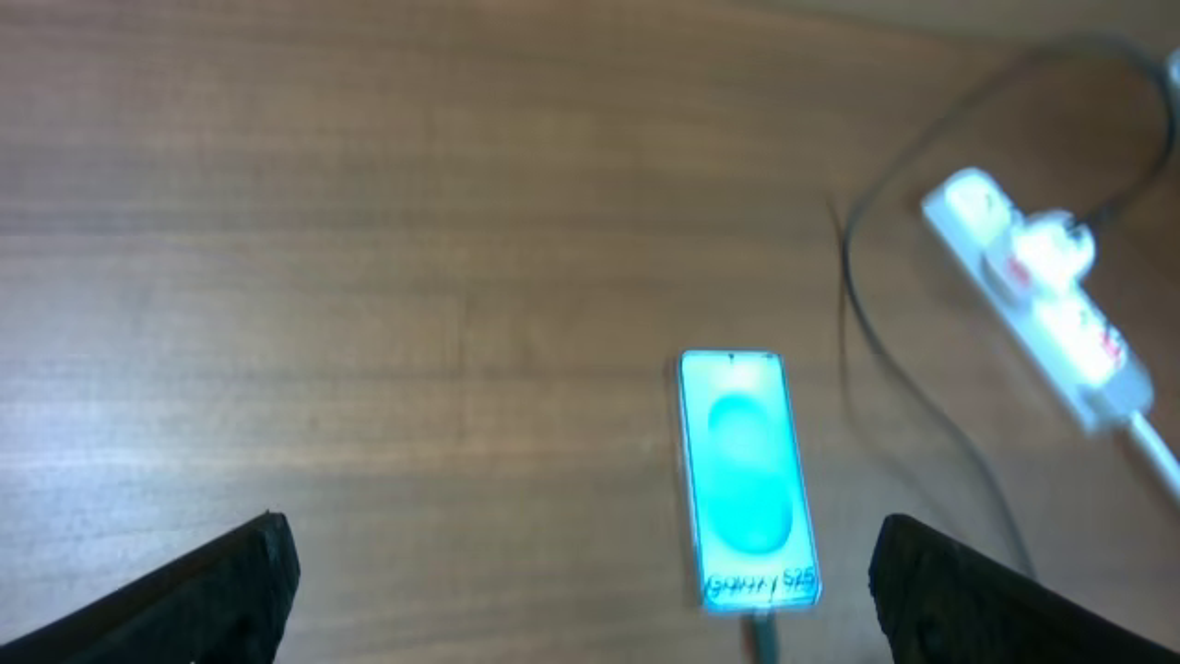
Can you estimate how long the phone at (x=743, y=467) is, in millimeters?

149 millimeters.

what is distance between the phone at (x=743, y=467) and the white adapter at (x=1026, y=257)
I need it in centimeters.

25.6 centimeters.

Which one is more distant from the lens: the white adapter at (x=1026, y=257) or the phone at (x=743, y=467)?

The white adapter.

